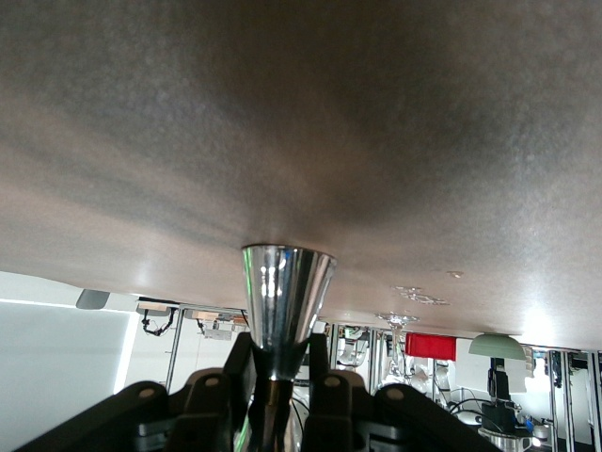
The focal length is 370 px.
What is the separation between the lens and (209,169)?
7.6 centimetres

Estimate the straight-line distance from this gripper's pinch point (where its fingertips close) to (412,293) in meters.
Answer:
0.111

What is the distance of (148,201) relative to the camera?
10.3cm

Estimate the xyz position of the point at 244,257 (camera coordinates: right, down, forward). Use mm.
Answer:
(-24, 11, 144)

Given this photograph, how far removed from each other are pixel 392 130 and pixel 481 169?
20 millimetres

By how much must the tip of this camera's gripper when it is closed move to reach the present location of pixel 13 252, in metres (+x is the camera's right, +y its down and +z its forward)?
(-0.197, -0.046, 0.094)

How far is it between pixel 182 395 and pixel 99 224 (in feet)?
0.233

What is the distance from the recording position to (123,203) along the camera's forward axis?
4.21 inches

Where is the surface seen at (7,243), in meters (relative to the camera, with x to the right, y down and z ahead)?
(-0.173, 0.008, 0.211)

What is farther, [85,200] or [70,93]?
[85,200]

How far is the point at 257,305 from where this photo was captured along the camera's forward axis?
0.448 feet

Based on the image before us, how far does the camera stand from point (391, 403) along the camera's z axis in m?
0.106

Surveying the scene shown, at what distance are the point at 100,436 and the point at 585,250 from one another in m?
0.141

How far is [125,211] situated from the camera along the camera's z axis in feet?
0.377

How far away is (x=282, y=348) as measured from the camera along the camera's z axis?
133mm

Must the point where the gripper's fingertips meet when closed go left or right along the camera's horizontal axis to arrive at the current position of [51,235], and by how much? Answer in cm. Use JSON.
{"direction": "left", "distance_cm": 11.3}

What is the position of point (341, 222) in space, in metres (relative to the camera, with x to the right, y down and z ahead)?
(0.011, -0.002, 0.102)

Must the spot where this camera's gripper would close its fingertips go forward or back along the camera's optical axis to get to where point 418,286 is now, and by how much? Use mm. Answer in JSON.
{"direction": "forward", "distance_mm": 39}

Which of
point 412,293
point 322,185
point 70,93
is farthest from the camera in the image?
point 412,293

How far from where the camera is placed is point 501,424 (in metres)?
0.804

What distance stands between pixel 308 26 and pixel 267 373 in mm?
121

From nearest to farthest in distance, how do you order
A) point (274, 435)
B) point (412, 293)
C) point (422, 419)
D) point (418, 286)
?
point (422, 419), point (274, 435), point (418, 286), point (412, 293)

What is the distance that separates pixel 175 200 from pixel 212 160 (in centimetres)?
3.2

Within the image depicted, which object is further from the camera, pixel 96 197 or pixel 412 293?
pixel 412 293

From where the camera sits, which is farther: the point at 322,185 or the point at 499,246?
the point at 499,246

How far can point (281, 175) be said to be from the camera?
0.076 metres
